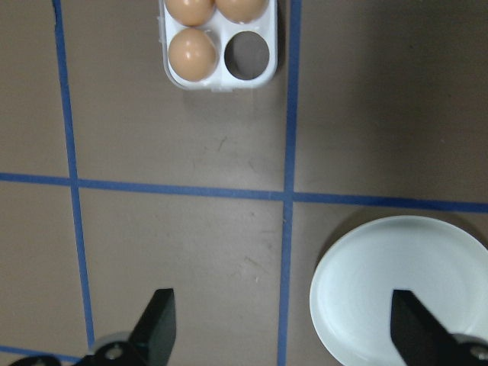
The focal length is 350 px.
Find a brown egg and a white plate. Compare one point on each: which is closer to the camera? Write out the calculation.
Brown egg: pixel (192, 13), depth ≈ 28.2 cm
White plate: pixel (421, 255), depth ≈ 35.0 cm
Comparison: 28.2 < 35.0
Closer to the camera: brown egg
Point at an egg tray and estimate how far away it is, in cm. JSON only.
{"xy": [219, 28], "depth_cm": 30.4}
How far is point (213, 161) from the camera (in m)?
0.367
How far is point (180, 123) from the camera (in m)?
0.364
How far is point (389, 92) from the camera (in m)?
0.325
